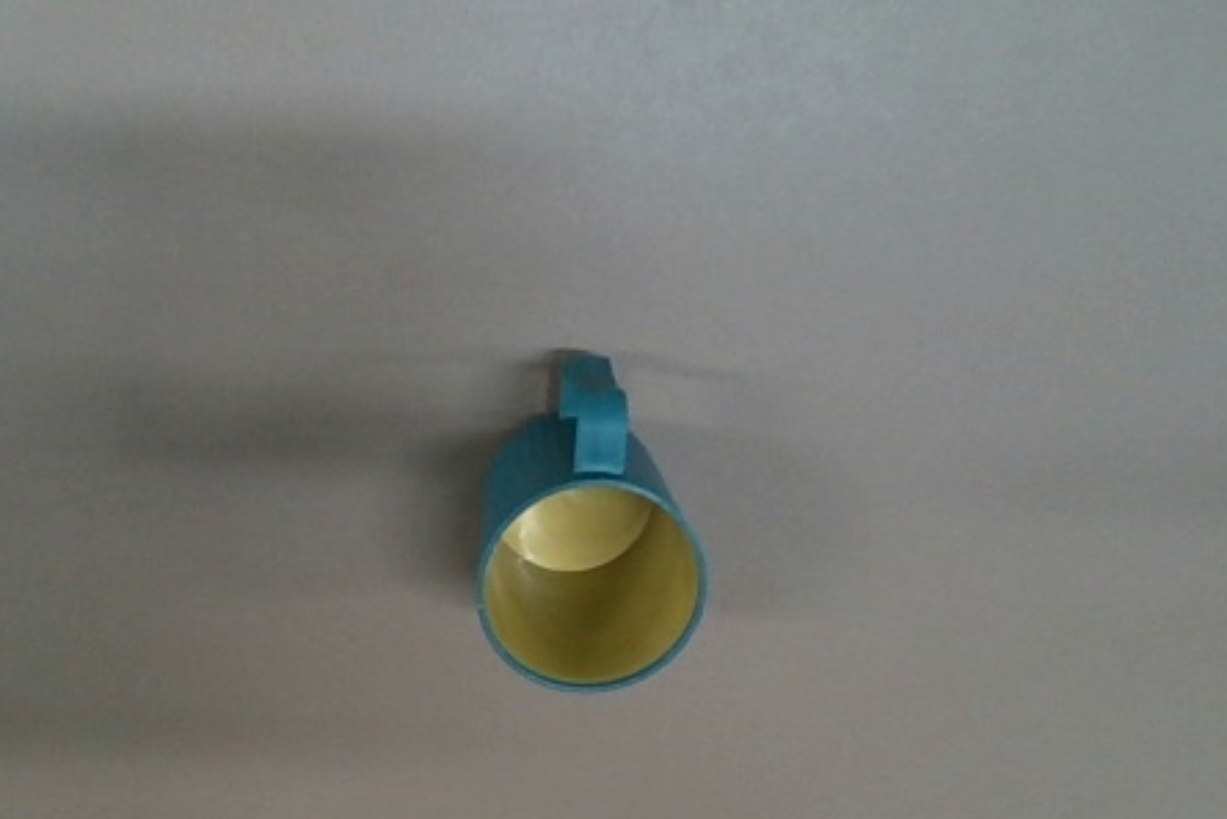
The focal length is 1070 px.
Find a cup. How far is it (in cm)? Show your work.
Pixel: (591, 563)
Edges: (516, 434), (639, 680)
Apparent span = √((639 - 516)² + (680 - 434)²) = 275 px
Real span ≈ 11.2 cm
Depth = focal length · real span / apparent span = 1070 · 11.2 / 275 = 43.6 cm
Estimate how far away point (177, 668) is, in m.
0.489
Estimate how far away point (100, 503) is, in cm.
46.1
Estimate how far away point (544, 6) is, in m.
0.397
